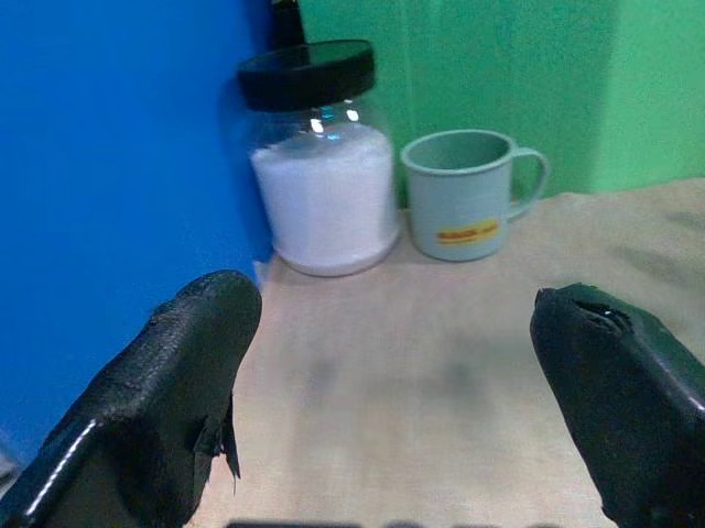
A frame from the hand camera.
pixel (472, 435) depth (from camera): 235 mm
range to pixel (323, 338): 309 mm
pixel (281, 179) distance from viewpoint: 328 mm
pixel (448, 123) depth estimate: 390 mm
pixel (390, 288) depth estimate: 343 mm
